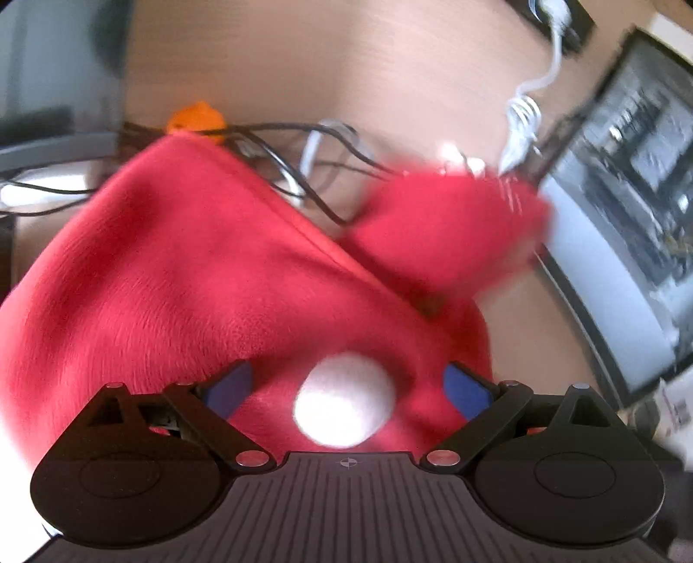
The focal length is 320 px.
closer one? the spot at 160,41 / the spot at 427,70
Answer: the spot at 160,41
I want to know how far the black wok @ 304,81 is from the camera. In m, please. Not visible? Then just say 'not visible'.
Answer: not visible
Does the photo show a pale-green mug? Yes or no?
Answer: no
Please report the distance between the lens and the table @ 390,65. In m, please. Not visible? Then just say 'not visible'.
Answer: approximately 0.288 metres
